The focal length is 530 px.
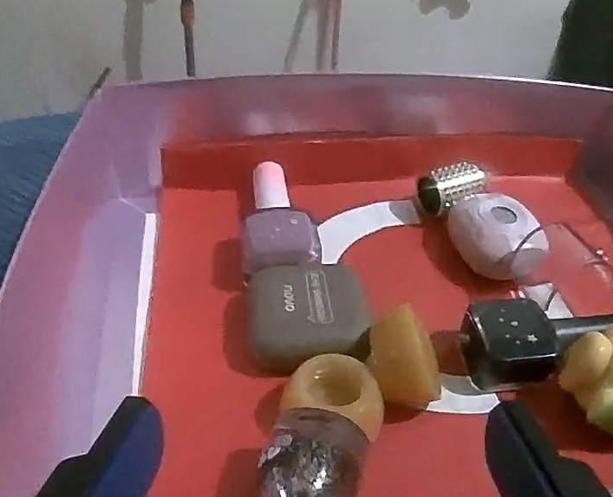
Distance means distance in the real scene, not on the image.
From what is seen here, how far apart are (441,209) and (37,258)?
19.5cm

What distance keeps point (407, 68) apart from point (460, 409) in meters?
1.437

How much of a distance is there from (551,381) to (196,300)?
0.155 meters

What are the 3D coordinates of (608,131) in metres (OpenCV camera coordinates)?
(0.196, -0.078, 0.304)

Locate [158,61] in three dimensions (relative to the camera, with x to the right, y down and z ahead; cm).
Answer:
(-40.2, -50.7, 135.3)

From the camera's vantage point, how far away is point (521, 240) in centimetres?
23.6

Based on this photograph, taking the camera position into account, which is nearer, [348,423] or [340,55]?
[348,423]

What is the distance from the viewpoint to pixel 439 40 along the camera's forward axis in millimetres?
1436

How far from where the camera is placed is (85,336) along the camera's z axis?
0.190 m

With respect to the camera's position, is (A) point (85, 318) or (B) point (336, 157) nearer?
(A) point (85, 318)

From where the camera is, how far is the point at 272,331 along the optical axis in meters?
0.195

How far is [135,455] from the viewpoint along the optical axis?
0.315 feet

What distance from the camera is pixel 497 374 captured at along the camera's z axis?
191 millimetres

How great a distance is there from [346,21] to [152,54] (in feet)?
1.743

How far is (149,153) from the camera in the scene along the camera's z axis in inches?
10.74

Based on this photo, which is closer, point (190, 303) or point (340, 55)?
point (190, 303)

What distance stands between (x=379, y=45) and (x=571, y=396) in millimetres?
1384

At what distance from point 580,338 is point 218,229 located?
17.6 centimetres

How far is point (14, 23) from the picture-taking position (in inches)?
46.86

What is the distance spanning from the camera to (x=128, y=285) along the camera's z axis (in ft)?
0.767

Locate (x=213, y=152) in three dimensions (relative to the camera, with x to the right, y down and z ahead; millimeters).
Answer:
(-49, -51, 276)

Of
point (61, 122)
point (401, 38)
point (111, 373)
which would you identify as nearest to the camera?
point (111, 373)

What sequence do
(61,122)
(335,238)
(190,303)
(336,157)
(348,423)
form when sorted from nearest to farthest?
(348,423), (190,303), (335,238), (336,157), (61,122)
